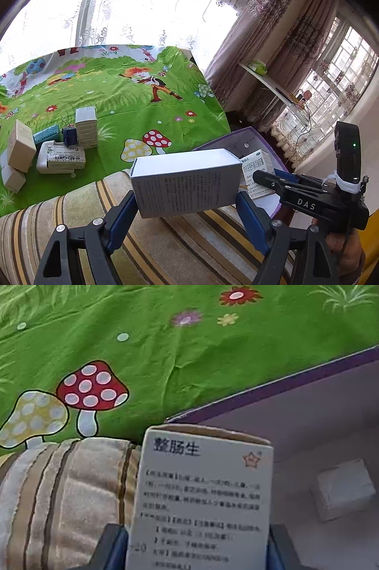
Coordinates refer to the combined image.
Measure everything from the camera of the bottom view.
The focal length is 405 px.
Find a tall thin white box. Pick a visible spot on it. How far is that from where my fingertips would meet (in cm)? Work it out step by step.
Where the fingertips would meet: at (200, 539), depth ≈ 12.9 cm
Tall thin white box: at (197, 539), depth ≈ 10.8 cm
Forward = object depth - fingertip depth = 10.8 - 12.9 = -2.1 cm
Right of the fingertips ≈ -0.1 cm
Down from the fingertips ≈ -0.6 cm
Distance = sqrt(forward^2 + right^2 + down^2) = sqrt((-2.1)^2 + (-0.1)^2 + (-0.6)^2) = 2.2 cm
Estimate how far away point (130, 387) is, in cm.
30.5
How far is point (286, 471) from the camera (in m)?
0.36
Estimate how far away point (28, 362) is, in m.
0.34
